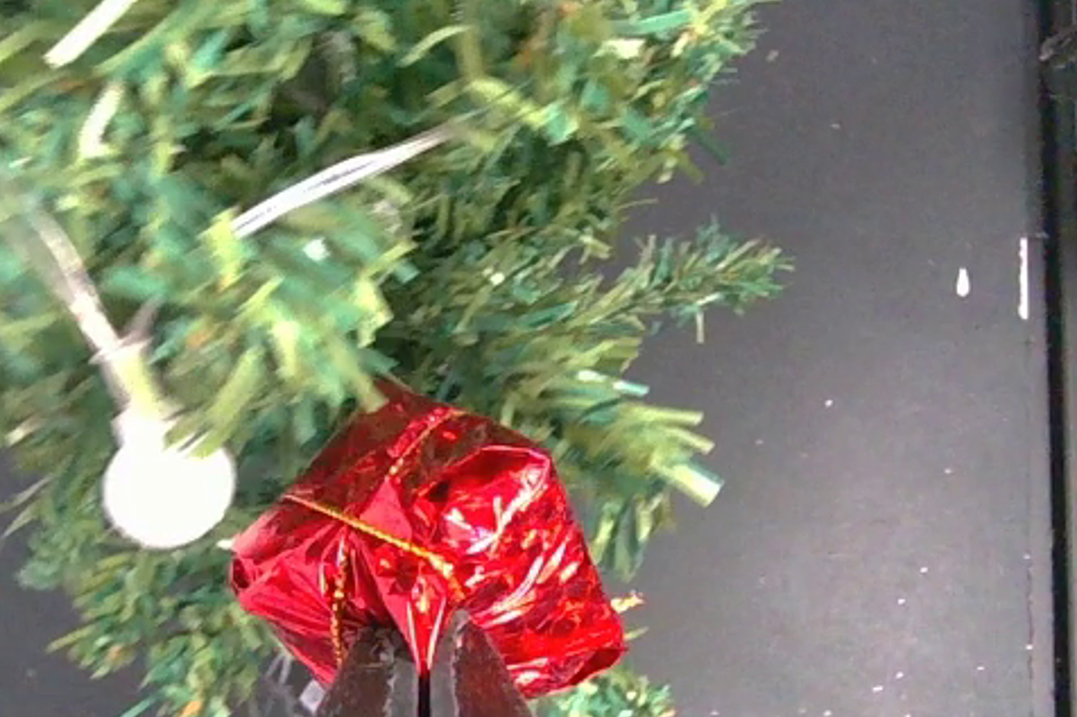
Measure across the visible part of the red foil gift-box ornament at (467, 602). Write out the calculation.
True size ≈ 3.8 cm
Edges: (321, 455), (554, 689)
Size in pixels = √((554 − 321)² + (689 − 455)²) = 330 px
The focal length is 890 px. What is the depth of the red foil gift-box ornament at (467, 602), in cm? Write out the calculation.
Distance = focal length × true size / size in pixels = 890 × 3.8 / 330 = 10.2 cm
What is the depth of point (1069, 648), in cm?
38.9
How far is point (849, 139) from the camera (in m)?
0.471
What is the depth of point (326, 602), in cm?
9.6
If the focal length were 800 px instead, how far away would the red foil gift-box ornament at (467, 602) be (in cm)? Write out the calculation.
Distance = focal length × true size / size in pixels = 800 × 3.8 / 330 = 9.2 cm
